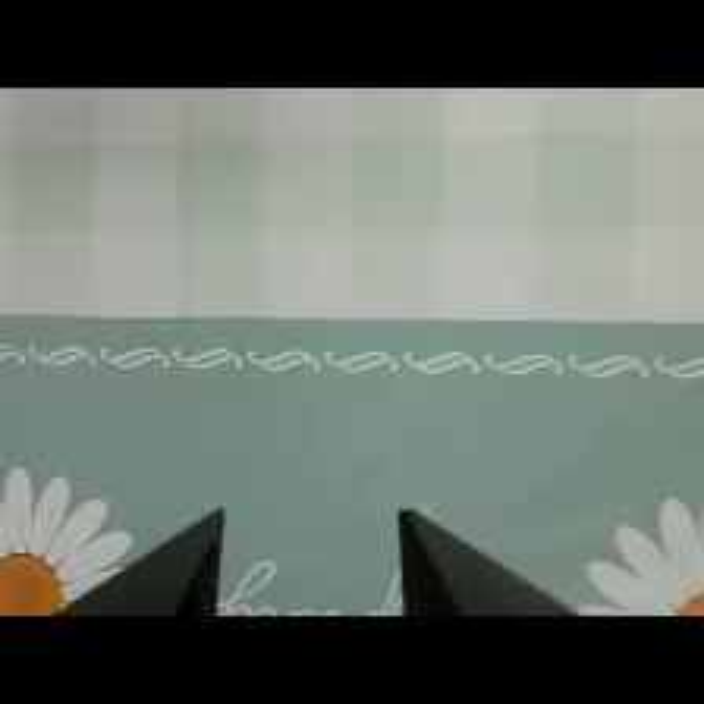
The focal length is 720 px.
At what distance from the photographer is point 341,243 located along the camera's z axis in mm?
329

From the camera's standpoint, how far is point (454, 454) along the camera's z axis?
0.326 meters

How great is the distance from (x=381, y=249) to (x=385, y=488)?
0.109 meters

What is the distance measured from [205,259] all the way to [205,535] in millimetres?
192

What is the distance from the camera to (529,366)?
32.0 cm

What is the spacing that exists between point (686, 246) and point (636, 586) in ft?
0.488

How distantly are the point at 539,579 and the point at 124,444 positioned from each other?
20.3cm

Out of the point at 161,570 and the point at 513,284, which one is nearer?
the point at 161,570

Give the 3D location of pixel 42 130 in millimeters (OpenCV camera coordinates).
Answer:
(-126, -125, 345)

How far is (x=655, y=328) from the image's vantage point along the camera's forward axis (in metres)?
0.312

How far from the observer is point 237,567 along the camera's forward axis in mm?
343

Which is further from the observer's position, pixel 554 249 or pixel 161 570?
pixel 554 249

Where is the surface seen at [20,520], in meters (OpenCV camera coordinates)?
(-0.141, 0.064, 0.357)

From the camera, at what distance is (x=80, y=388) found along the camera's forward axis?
35.0cm

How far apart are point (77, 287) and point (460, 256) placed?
181 mm

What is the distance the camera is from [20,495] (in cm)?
35.6

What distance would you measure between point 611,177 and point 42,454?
0.292 m

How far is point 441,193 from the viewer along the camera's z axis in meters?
0.322

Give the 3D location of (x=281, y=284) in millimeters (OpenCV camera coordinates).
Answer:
(-11, -50, 334)

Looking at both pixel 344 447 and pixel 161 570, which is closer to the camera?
pixel 161 570

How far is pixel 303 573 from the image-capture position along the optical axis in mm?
339
